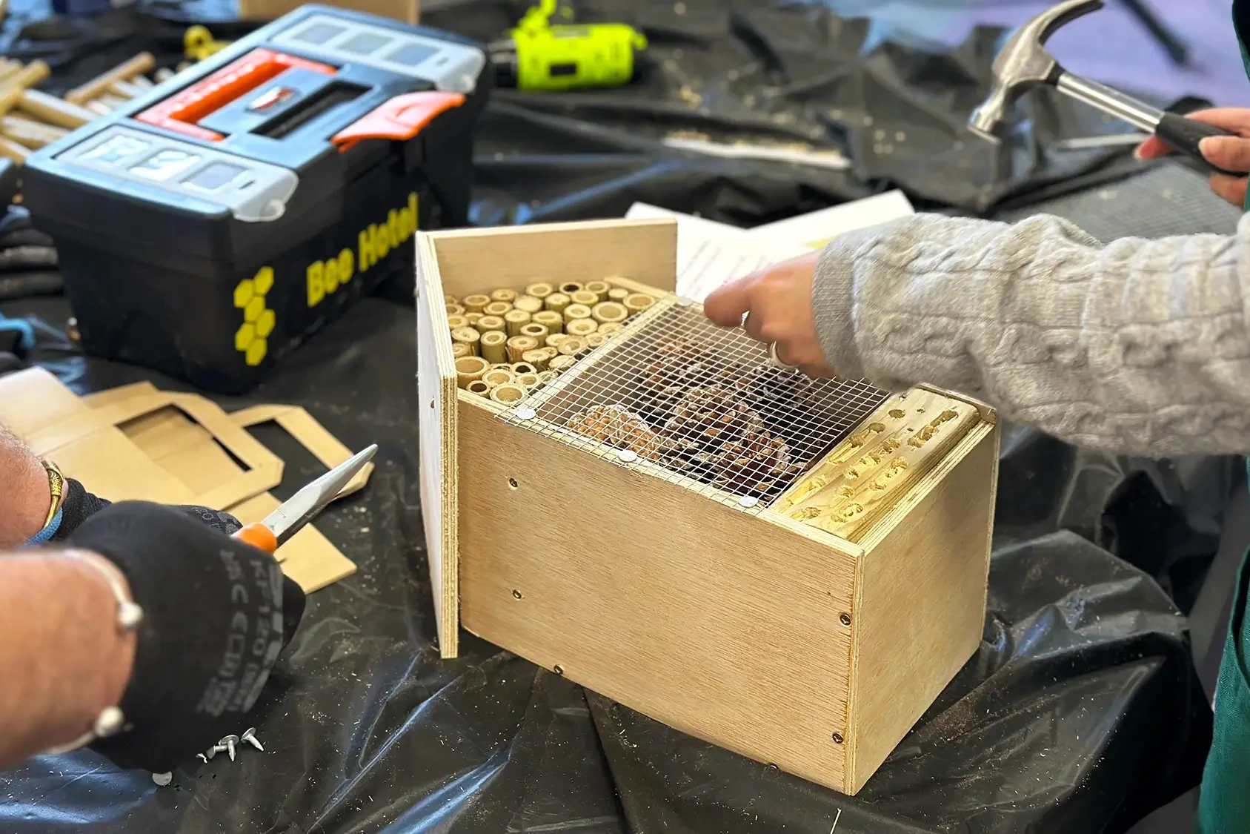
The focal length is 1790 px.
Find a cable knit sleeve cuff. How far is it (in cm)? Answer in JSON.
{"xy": [839, 302], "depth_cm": 109.7}
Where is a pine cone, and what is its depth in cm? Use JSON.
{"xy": [710, 419], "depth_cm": 124.3}
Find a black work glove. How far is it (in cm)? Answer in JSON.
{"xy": [189, 629], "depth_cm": 97.9}
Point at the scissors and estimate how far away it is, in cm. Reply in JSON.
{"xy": [303, 505], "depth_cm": 117.2}
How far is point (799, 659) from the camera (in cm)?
115.7
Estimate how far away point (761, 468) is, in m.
1.203
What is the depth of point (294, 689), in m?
1.305
